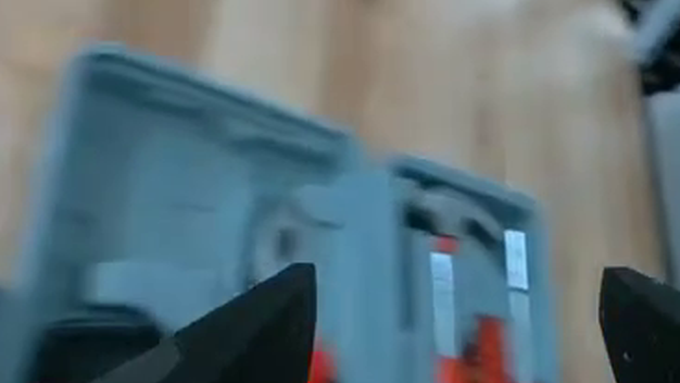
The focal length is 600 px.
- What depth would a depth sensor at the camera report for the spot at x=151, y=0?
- 245 millimetres
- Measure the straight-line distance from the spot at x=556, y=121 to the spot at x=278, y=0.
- 235 millimetres
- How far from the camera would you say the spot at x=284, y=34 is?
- 284 millimetres
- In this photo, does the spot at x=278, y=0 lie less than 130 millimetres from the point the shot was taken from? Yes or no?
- no
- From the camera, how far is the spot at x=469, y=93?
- 365 millimetres
